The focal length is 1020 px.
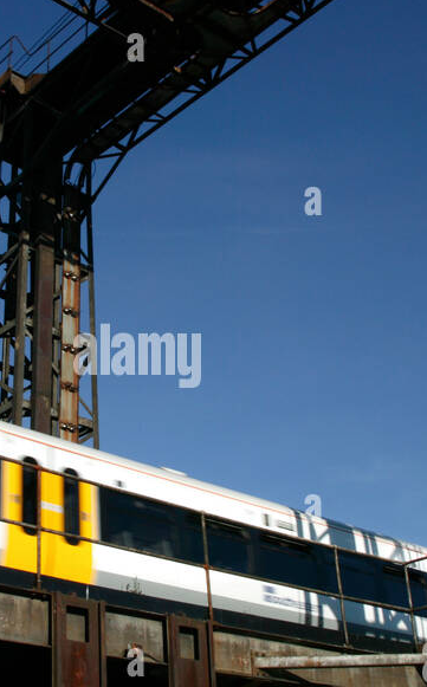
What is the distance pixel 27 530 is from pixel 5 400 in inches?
368

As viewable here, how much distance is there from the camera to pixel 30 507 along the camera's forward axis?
12.3 meters

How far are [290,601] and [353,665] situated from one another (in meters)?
4.01

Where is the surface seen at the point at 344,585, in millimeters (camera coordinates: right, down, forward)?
(2178, 4063, 16930)

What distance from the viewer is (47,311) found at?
2130 centimetres

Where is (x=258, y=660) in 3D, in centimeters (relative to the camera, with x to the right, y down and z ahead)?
(50, 357, 1128)

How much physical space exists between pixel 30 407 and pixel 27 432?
25.3ft

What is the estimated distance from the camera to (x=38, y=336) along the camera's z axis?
2092 centimetres

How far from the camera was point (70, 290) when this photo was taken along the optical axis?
22.5 m

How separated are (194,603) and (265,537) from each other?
2.22 m

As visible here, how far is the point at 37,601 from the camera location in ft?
32.0

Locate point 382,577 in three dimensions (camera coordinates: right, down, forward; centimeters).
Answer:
(297, 416, 1799)

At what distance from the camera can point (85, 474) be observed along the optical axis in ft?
43.9

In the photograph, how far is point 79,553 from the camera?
12.6m

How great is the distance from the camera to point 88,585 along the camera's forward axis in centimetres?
1251

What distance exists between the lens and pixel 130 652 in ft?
33.8

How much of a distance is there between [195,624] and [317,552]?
6232 millimetres
